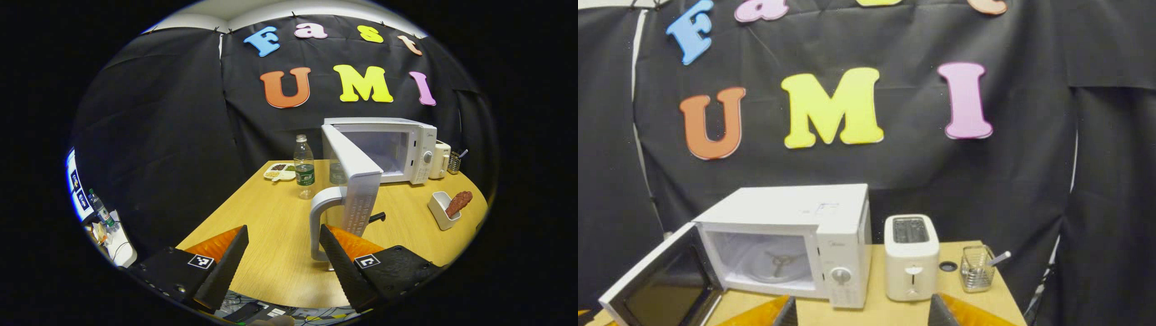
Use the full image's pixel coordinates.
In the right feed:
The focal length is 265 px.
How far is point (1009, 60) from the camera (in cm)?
73.1
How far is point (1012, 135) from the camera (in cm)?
81.8
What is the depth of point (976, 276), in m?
0.571
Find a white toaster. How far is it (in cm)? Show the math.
Position in the image: (911, 257)
Edge pixels: (886, 259), (939, 256)
Apparent size = sqrt((939 - 886)^2 + (259 - 256)^2) = 53 px
Actual size ≈ 11.7 cm
Depth = focal length * actual size / apparent size = 265 * 11.7 / 53 = 58.5 cm
